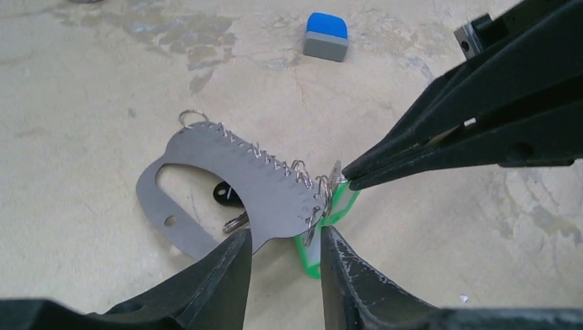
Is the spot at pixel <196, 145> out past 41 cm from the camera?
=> no
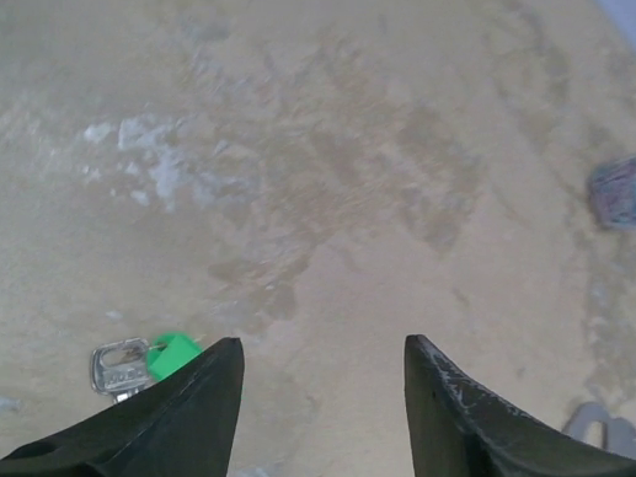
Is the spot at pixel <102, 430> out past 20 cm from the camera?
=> no
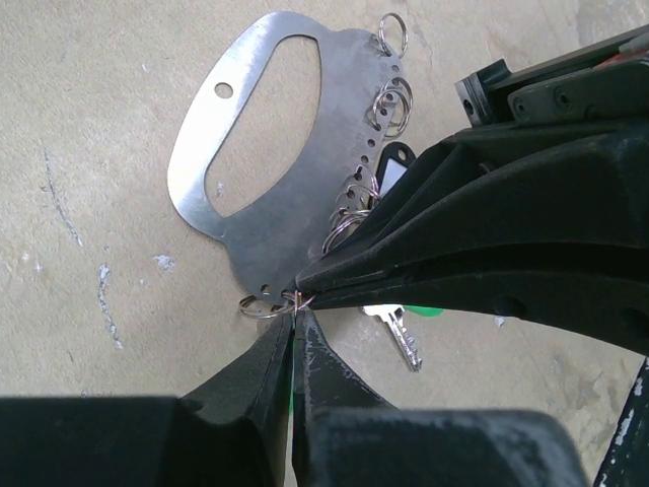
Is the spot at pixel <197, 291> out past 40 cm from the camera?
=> no
